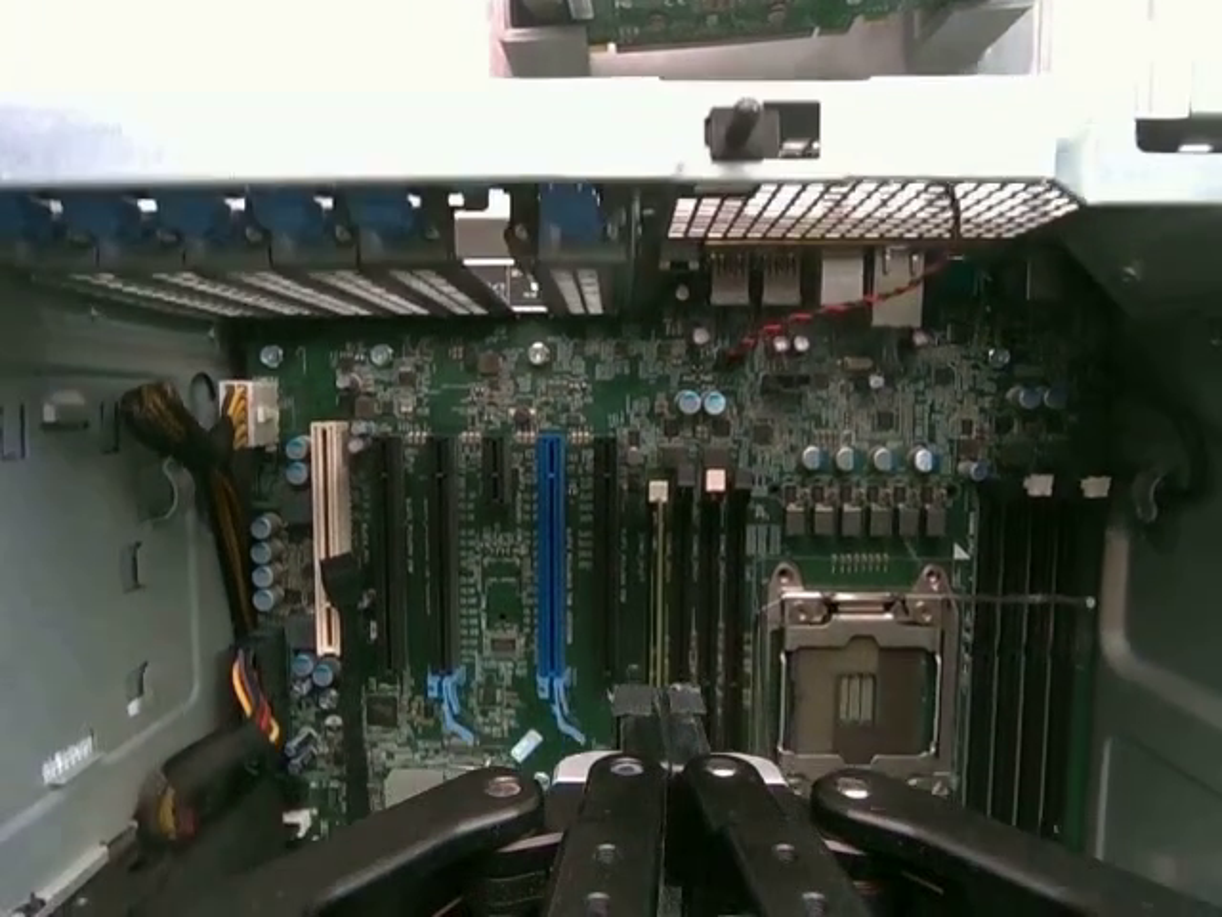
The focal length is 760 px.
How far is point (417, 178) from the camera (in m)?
0.129
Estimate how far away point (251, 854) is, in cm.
24.9
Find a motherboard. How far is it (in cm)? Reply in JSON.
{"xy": [583, 507], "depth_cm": 28.3}
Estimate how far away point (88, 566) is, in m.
0.209
